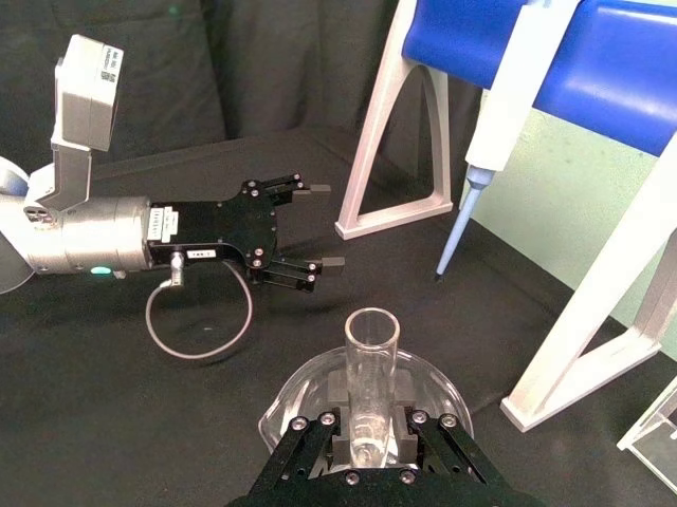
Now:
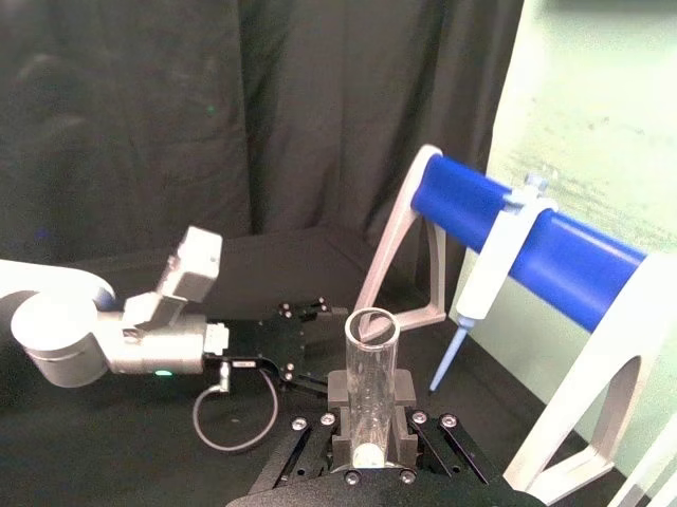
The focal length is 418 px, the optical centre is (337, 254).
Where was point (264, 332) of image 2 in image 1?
[225, 214]
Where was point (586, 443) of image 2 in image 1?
[626, 327]
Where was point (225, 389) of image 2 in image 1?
[179, 283]
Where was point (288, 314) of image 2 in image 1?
[254, 192]
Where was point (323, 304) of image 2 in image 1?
[299, 181]
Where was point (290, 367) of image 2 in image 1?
[258, 252]
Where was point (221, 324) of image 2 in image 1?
[169, 207]
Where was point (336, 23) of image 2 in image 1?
out of view
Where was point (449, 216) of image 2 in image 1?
[450, 51]
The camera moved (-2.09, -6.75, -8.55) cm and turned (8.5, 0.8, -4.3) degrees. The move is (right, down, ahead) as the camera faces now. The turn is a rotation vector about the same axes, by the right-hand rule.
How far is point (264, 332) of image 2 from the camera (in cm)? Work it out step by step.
Same point in image 1: (225, 214)
Lens distortion: small
Without the rotation = (225, 214) rotated by (-8.5, -0.8, 4.3) degrees = (220, 268)
Disparity in y = 268 - 332 = -64 px
Pixels from centre = 268 - 254 = 14 px
Depth = (focal length · move down - pixels from centre · move ahead) / disparity = (418 · (-6.75) - 14 · (-8.55)) / (-64) = (-2821.5 - (-119.7)) / (-64) = -2701.8 / (-64) = 42.2 cm
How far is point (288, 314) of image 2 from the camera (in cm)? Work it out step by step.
Same point in image 1: (254, 192)
Lens distortion: small
Without the rotation = (254, 192) rotated by (-8.5, -0.8, 4.3) degrees = (251, 248)
Disparity in y = 248 - 314 = -66 px
Pixels from centre = 248 - 254 = -6 px
Depth = (focal length · move down - pixels from centre · move ahead) / disparity = (418 · (-6.75) - (-6) · (-8.55)) / (-66) = (-2821.5 - 51.3) / (-66) = -2872.8 / (-66) = 43.5 cm
